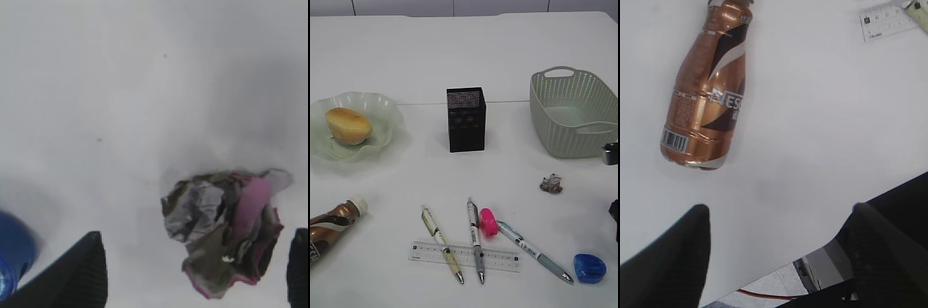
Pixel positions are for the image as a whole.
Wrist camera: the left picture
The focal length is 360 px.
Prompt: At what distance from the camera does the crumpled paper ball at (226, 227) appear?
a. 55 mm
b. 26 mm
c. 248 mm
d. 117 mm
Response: d

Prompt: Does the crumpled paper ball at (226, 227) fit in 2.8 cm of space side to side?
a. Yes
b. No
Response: b

